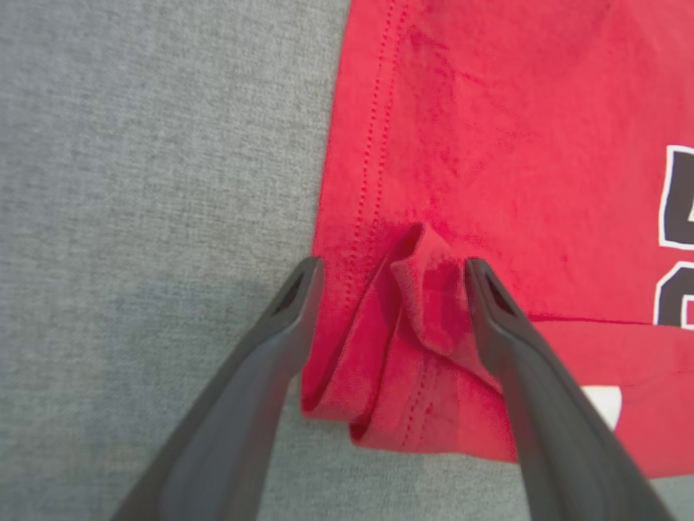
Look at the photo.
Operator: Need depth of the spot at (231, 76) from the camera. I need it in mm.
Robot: 98 millimeters.
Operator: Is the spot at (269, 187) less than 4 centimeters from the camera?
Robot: No.
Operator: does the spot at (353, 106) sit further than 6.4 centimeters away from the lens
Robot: Yes.
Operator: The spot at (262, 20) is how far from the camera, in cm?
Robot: 10.0 centimeters.
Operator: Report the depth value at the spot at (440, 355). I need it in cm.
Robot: 11.1 centimeters.
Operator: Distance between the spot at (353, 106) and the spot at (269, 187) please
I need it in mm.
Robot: 34 millimeters.
